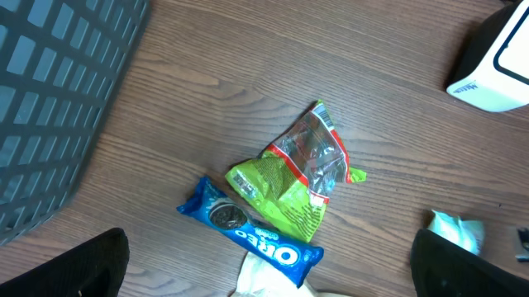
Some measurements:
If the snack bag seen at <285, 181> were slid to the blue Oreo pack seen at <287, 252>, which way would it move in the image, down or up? Down
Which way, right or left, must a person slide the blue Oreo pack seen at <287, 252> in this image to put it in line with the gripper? Left
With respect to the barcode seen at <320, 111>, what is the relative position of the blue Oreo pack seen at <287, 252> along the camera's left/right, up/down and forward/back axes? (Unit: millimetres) Left by 44 mm, down by 181 mm and back by 9 mm
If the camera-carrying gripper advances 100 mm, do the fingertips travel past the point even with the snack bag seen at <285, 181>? No
